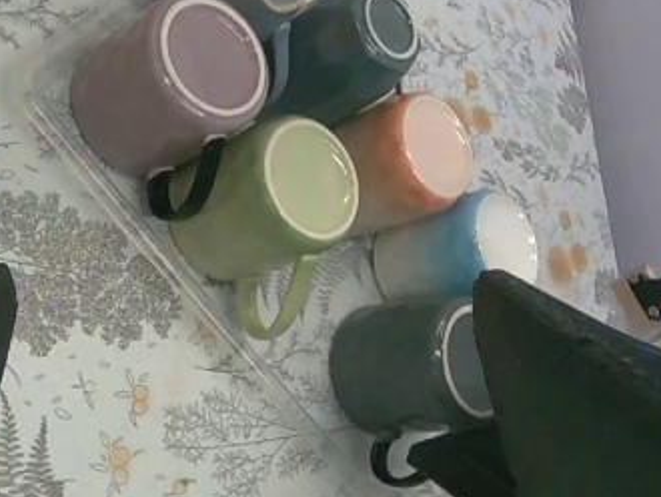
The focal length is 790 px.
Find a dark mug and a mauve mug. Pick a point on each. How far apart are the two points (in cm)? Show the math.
Dark mug: pixel (355, 43), depth ≈ 47.8 cm
Mauve mug: pixel (173, 83), depth ≈ 40.8 cm
Offset in the image plane ≈ 10.9 cm
Depth offset = 47.8 − 40.8 = 7.0 cm
Total distance = √(offset in the image plane² + depth offset²) = √(10.9² + 7.0²) = 13.0 cm
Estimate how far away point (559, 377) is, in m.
0.108
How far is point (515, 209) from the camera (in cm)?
56.2
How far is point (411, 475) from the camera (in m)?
0.518
